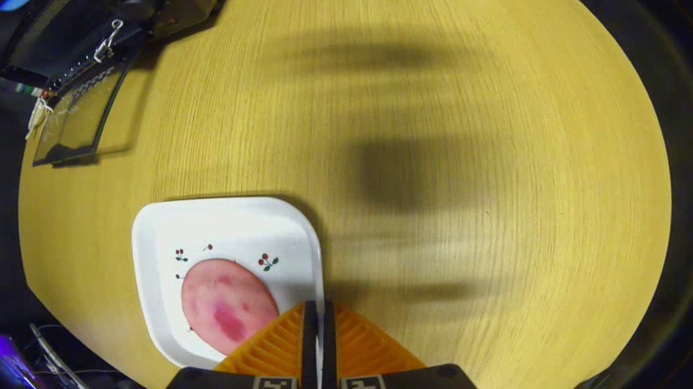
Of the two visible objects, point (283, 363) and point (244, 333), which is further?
point (244, 333)

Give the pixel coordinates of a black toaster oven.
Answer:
(133, 4)

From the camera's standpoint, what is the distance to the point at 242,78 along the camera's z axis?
17.2 centimetres

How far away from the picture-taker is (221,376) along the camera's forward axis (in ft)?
0.20

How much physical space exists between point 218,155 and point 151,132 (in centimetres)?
8.6

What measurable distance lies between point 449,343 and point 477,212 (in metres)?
0.10

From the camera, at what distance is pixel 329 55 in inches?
6.34

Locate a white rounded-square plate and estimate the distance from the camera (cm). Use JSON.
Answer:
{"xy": [225, 237], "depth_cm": 16.1}

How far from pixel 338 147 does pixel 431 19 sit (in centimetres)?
13.2

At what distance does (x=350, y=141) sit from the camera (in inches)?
6.17

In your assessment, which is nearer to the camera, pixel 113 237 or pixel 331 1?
pixel 331 1

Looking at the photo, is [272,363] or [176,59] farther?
[176,59]

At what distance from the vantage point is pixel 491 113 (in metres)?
0.14

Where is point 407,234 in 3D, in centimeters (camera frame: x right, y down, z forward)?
(3.5, 2.6, 14.9)

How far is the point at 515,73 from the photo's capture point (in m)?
0.14

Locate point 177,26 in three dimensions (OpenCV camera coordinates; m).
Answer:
(-0.153, -0.185, 0.169)

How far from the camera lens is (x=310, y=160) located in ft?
0.53

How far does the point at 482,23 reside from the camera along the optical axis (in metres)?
0.14

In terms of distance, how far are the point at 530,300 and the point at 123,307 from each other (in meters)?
0.37

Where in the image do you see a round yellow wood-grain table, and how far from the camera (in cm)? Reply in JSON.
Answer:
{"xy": [449, 95], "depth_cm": 14.7}
